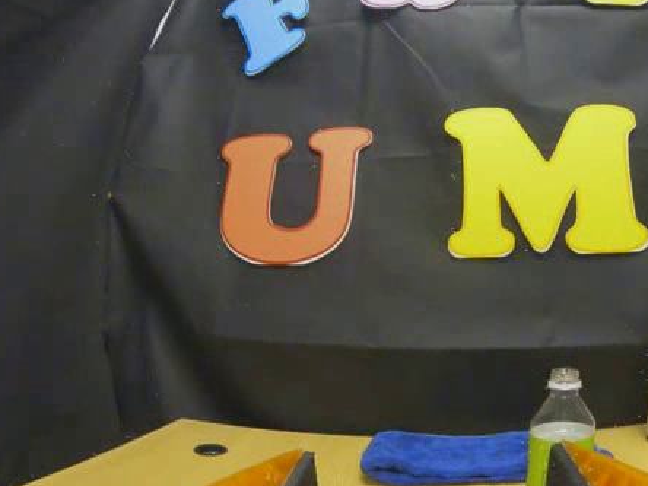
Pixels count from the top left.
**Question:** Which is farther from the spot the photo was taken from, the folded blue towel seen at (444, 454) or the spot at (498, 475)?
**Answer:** folded blue towel seen at (444, 454)

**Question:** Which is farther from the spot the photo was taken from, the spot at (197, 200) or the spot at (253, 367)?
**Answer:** spot at (197, 200)

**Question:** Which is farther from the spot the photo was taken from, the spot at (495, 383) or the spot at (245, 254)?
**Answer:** spot at (245, 254)

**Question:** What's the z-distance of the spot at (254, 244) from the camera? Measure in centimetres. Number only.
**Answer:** 84.6

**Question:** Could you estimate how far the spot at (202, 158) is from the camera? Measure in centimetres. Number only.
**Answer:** 94.2

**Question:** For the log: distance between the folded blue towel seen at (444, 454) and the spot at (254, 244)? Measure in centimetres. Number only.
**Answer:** 51.7

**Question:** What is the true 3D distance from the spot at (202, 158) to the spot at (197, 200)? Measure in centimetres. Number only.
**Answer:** 10.5

